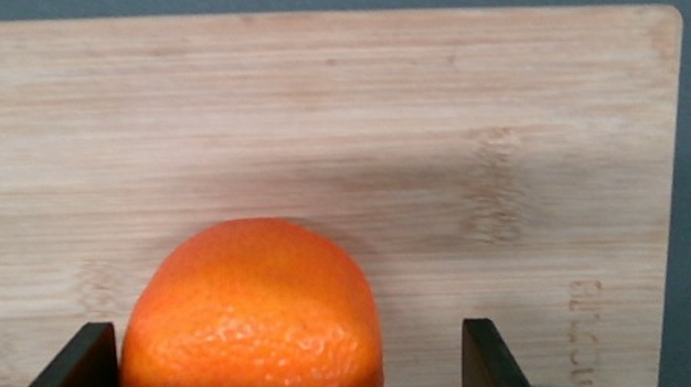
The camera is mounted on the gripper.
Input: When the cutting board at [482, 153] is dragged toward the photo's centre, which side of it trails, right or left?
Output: Right.
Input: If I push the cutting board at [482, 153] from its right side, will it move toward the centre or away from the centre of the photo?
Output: Toward the centre.
